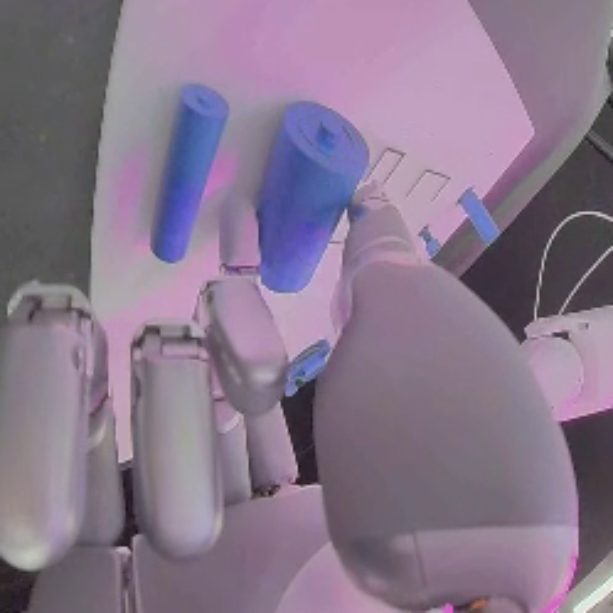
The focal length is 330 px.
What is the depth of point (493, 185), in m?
0.348
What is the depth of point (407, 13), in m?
0.106
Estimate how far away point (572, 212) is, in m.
0.587
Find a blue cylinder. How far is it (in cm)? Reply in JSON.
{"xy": [203, 114], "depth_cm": 8.0}
